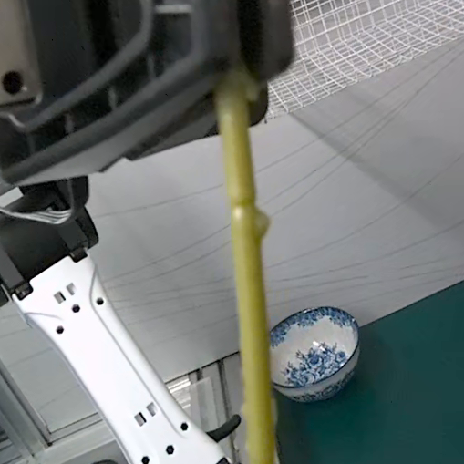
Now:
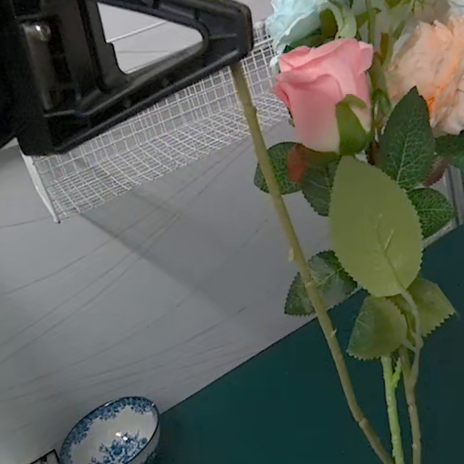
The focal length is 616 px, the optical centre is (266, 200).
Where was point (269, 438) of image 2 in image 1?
out of view
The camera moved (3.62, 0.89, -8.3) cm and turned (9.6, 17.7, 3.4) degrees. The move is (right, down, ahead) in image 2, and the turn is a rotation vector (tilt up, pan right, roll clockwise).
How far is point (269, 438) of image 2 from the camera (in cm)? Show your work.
Same point in image 1: out of view, so can't triangulate
Depth by eye ≈ 72.2 cm
